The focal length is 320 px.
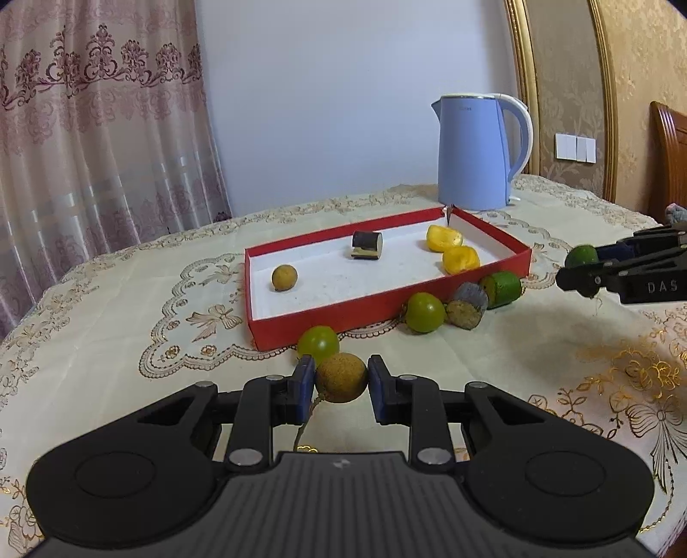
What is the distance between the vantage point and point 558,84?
28.93 inches

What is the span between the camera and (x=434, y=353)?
0.842 feet

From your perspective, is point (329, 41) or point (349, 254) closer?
point (349, 254)

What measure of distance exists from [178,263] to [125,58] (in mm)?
890

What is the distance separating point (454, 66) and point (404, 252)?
3.206 feet

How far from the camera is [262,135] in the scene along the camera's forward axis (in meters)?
1.24

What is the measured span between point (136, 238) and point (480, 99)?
105.2 cm

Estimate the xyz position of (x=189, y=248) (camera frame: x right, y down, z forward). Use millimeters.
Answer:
(-291, -71, 564)

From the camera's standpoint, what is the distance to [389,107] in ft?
3.75

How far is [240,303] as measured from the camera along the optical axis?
363 millimetres

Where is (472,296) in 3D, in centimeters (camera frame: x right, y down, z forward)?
(11.5, 1.0, 26.6)

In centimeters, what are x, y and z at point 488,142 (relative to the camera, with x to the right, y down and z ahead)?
(28.0, -27.1, 52.1)

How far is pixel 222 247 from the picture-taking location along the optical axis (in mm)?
542

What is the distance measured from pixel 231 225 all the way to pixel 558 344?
0.62 m

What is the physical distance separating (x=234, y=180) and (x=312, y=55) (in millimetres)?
655

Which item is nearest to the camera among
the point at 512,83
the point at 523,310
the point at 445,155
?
the point at 523,310

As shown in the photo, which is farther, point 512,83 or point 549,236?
point 512,83

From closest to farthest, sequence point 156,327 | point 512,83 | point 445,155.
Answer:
point 156,327
point 445,155
point 512,83

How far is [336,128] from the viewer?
1.21 metres

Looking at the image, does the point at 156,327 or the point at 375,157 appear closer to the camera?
the point at 156,327

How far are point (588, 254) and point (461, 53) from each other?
1.10m

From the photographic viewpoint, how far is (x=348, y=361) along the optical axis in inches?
5.35

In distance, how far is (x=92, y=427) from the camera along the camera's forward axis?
0.20m
